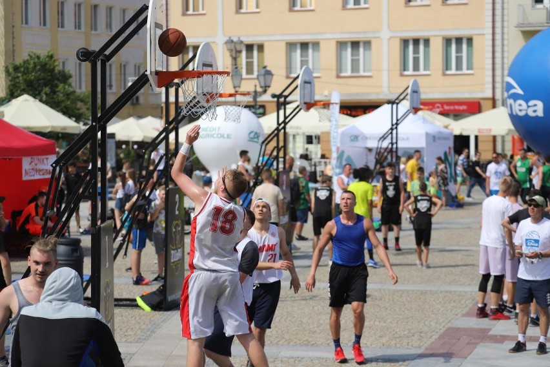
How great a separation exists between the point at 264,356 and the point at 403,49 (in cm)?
3873

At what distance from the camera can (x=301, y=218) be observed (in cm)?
1950

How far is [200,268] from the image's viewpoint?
7340 millimetres

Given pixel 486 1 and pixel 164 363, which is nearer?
pixel 164 363

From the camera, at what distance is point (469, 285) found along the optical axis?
46.9ft

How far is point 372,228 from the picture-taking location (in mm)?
9836

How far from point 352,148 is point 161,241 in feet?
60.1

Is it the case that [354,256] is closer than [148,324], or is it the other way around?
[354,256]

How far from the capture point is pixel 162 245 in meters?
14.4

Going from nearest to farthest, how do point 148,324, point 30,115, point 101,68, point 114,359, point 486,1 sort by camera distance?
point 114,359
point 101,68
point 148,324
point 30,115
point 486,1

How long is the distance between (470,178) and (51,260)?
27254 mm

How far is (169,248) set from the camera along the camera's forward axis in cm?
1245

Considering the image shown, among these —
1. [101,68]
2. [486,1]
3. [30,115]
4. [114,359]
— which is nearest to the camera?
[114,359]

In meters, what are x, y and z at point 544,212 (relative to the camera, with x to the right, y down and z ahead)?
(2.96, 0.32, 10.32)

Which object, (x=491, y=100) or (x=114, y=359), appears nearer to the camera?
(x=114, y=359)

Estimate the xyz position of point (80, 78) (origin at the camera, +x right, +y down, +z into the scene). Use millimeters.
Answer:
(-9475, -5107, 45719)

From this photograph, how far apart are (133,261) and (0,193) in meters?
4.69

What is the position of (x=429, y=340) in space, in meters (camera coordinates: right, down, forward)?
(1.72, 1.75, 10.44)

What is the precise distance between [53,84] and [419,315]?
24.7m

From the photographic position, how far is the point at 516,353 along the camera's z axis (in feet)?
32.0

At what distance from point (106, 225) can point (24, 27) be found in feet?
69.3

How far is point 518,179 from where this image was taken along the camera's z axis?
81.4 feet

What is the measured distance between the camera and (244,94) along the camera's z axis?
16219 millimetres
